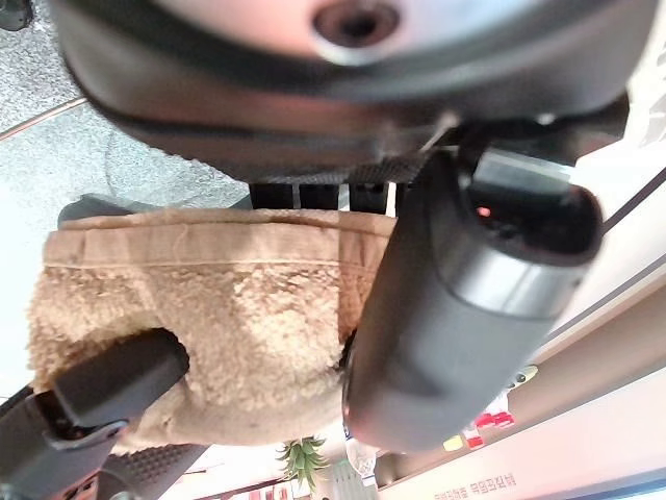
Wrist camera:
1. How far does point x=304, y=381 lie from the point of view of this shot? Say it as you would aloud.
Ten centimetres.
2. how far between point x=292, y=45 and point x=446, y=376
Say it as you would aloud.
Seven centimetres.
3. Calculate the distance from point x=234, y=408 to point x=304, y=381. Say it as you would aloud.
Three centimetres.
